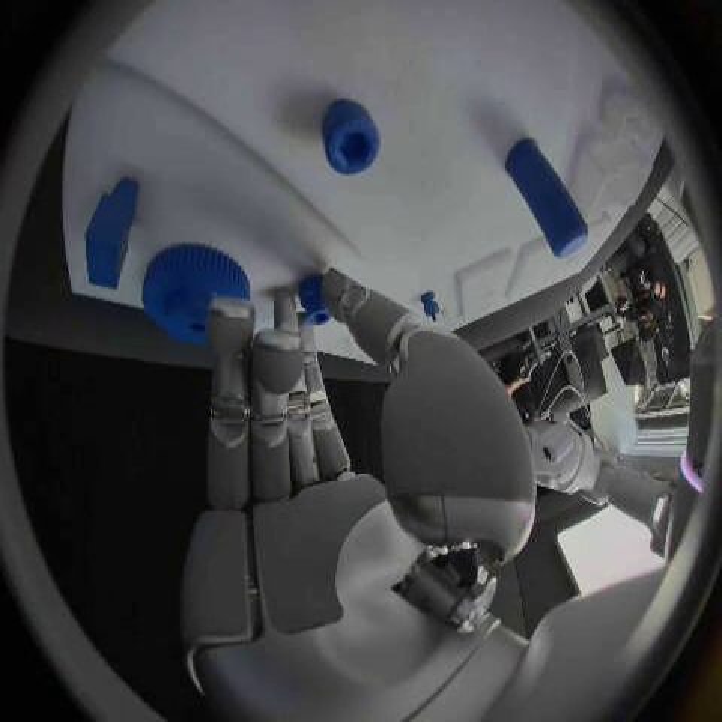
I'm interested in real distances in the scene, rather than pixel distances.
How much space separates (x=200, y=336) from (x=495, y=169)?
16.5cm

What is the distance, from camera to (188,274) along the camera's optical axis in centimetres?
7.1

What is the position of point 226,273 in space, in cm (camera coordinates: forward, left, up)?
(8.3, 6.1, 3.4)

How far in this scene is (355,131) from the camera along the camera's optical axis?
0.110 ft

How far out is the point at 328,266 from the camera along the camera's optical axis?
117 mm

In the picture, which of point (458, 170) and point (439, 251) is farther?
point (439, 251)

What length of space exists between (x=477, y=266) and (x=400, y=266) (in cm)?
7.1

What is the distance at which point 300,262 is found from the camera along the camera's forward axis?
0.107 metres

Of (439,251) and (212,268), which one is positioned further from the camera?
(439,251)

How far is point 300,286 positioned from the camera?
0.123 meters

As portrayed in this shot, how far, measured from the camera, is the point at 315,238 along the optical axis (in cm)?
9.5

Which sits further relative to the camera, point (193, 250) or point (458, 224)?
point (458, 224)

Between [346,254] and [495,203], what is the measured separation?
0.089 metres

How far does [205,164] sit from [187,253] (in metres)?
0.037

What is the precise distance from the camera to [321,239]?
0.317ft

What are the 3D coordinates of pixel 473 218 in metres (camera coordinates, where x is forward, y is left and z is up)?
(0.095, -0.068, 0.066)

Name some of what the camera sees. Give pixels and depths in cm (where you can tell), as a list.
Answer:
- round blue knurled knob (193, 288): 7.5 cm
- blue block (109, 229)

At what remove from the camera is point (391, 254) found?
0.372ft
